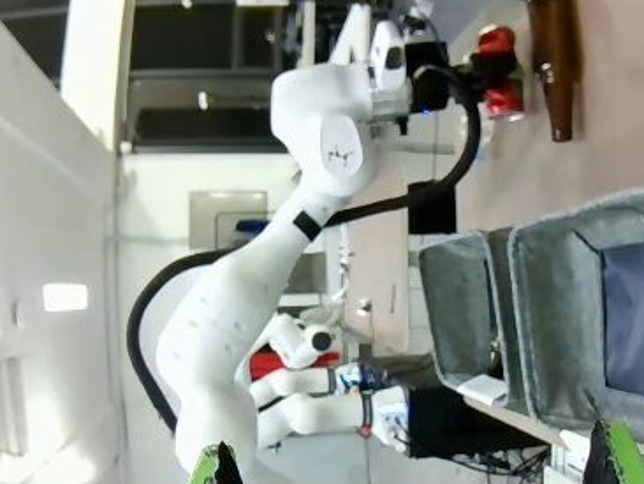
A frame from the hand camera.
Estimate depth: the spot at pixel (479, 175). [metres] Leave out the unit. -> 1.03
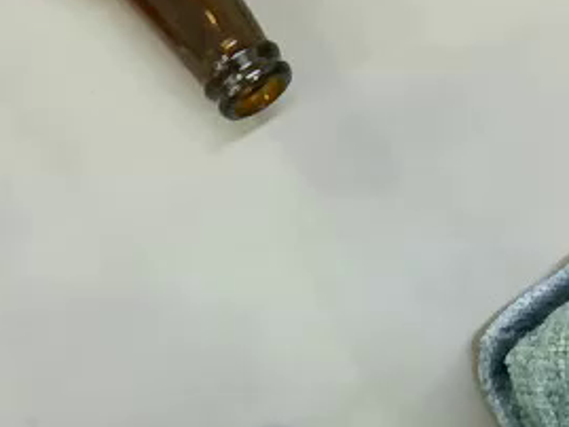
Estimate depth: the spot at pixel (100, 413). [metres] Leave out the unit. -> 0.24
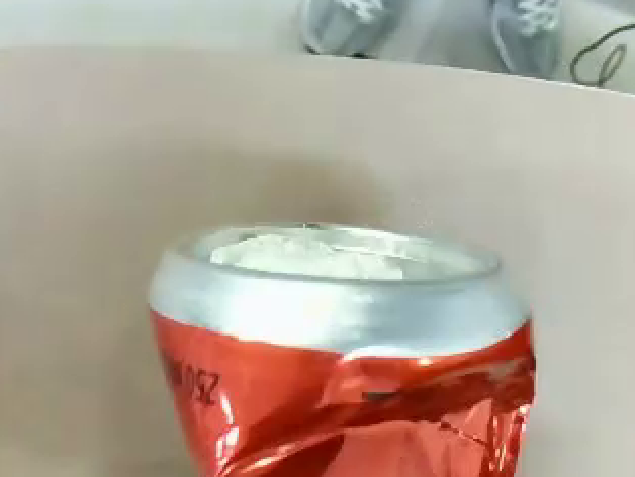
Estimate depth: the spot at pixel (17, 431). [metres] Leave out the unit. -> 0.14
